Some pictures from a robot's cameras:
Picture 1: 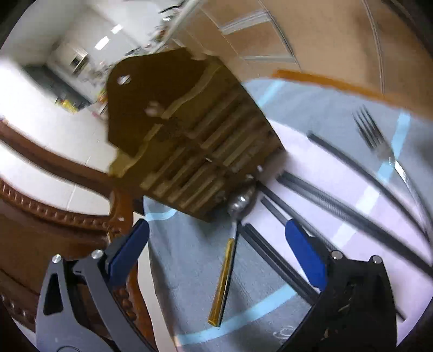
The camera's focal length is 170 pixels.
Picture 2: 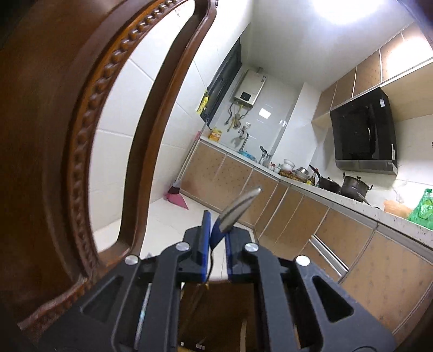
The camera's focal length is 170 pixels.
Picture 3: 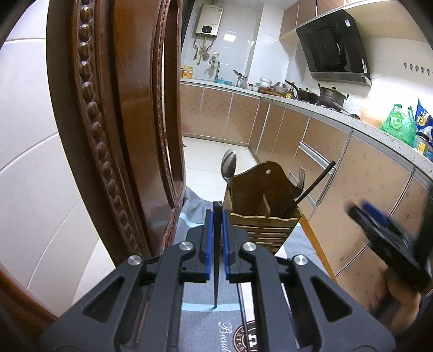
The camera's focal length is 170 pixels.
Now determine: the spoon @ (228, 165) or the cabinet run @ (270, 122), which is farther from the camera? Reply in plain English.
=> It's the cabinet run.
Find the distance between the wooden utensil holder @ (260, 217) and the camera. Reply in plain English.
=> 273 millimetres.
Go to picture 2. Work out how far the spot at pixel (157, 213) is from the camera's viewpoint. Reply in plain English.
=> The spot at pixel (157, 213) sits about 1352 millimetres away.
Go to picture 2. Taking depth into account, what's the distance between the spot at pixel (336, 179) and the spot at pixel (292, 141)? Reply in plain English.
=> About 828 millimetres apart.
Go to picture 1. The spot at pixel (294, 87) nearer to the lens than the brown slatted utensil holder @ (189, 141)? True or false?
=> false
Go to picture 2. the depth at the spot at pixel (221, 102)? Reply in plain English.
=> Close to 2504 millimetres.
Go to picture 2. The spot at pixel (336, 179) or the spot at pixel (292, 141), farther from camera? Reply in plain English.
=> My answer is the spot at pixel (292, 141).
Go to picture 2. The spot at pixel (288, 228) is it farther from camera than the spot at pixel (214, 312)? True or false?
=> true
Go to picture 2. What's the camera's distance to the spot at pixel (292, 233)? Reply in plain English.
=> Roughly 1087 millimetres.
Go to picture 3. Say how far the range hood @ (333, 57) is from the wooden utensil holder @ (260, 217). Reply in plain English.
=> It's about 1726 millimetres.
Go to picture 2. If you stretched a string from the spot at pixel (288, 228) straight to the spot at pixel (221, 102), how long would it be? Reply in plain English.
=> It comes to 2103 millimetres.
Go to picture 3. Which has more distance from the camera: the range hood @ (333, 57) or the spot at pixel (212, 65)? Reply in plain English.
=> The spot at pixel (212, 65) sits farther back.
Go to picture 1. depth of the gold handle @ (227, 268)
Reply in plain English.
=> The gold handle @ (227, 268) sits about 154 millimetres away.
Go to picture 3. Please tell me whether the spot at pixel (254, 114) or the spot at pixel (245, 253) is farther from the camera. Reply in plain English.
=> The spot at pixel (254, 114) is further away.
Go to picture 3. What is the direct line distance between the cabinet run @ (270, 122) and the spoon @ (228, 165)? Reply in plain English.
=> My estimate is 1522 millimetres.
